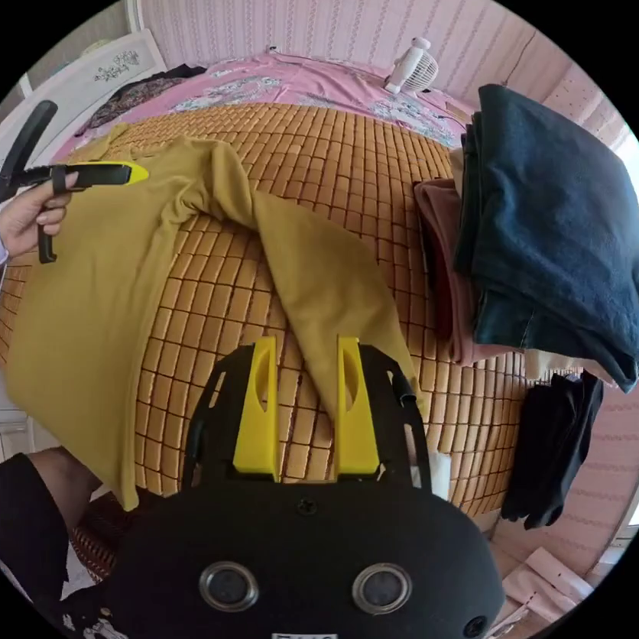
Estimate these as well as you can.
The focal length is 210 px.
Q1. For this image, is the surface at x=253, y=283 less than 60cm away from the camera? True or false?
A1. true

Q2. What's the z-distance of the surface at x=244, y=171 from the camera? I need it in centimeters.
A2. about 30.4cm

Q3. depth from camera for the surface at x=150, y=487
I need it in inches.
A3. about 6.8in

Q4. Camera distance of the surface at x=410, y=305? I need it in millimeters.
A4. about 287mm

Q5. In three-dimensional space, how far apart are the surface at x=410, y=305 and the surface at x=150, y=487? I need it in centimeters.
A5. about 44.4cm

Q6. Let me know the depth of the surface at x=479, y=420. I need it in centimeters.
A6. about 25.8cm

